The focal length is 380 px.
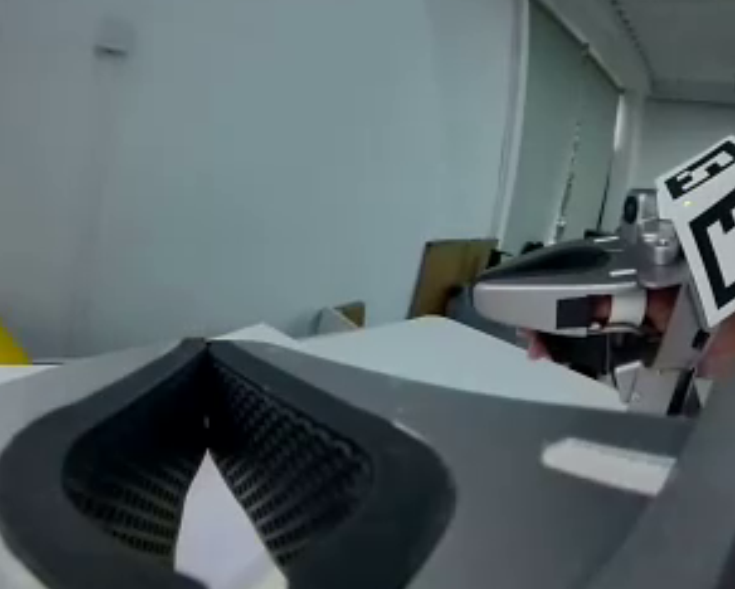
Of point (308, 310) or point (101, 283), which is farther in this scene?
point (308, 310)

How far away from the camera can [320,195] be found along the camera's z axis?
119.6 cm

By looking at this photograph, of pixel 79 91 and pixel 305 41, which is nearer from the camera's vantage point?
pixel 79 91

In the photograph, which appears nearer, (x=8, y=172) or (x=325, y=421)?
(x=325, y=421)

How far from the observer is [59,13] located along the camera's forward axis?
18.21 inches

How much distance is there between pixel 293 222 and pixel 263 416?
1.12m

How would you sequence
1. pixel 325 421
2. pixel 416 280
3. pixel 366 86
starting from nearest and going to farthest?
1. pixel 325 421
2. pixel 366 86
3. pixel 416 280

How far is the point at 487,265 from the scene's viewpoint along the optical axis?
2.06 m

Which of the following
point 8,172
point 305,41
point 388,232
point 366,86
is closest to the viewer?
point 8,172

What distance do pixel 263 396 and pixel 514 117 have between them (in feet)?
7.21

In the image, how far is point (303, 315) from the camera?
53.25 inches

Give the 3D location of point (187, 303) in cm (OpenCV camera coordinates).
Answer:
(-48.8, 4.7, 101.3)

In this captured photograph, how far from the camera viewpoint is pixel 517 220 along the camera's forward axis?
2.77 meters

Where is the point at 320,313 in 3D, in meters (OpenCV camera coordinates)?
(-0.157, 0.068, 1.389)

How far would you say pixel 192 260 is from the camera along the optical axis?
96.7cm

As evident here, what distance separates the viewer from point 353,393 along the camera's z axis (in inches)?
3.40

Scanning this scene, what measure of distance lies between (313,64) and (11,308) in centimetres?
108.6

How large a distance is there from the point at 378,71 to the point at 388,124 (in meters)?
0.19

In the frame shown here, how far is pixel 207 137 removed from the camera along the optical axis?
0.85 meters

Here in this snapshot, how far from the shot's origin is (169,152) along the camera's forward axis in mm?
793

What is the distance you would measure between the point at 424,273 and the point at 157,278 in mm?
1150

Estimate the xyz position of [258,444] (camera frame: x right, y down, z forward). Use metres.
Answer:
(-0.023, 0.036, 0.090)

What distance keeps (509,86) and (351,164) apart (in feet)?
3.86
